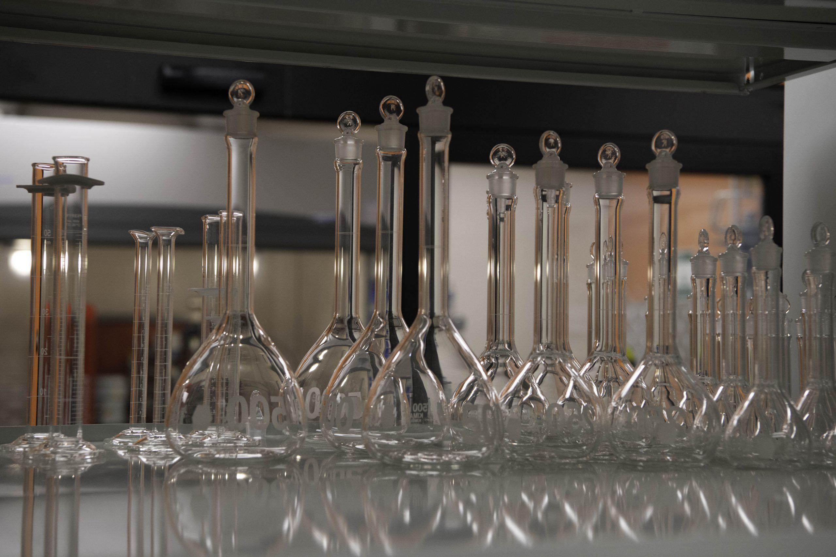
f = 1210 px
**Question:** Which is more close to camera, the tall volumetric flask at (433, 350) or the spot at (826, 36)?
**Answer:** The tall volumetric flask at (433, 350).

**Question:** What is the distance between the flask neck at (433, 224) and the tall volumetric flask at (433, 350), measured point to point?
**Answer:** Approx. 9.5 cm.

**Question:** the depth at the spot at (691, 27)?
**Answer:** Approx. 108.5 cm.

